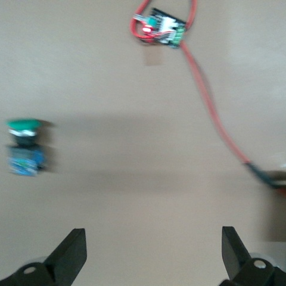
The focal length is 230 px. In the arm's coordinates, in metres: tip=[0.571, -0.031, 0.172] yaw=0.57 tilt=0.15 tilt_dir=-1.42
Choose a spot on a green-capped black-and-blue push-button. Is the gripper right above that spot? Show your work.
Green-capped black-and-blue push-button: at (24, 147)
Spot straight below the gripper: (170, 159)
Error right in the picture ≈ -0.204 m
Error up in the picture ≈ 0.026 m
Picture right, in the arm's axes = (cos(yaw), sin(yaw)) = (cos(0.57), sin(0.57)) = (0.842, 0.540)
Picture up, in the arm's axes = (-sin(yaw), cos(yaw)) = (-0.540, 0.842)
Move = error right · picture right + error up · picture up = -0.204 · (0.842, 0.540) + 0.026 · (-0.540, 0.842) = (-0.186, -0.088) m
Goal = tip + move = (0.571, -0.031) + (-0.186, -0.088) = (0.385, -0.119) m
Length of the move = √((-0.186)² + (-0.088)²) = 0.206 m
Lined up (within 0.02 m)? 0.206 ≥ 0.02, so no
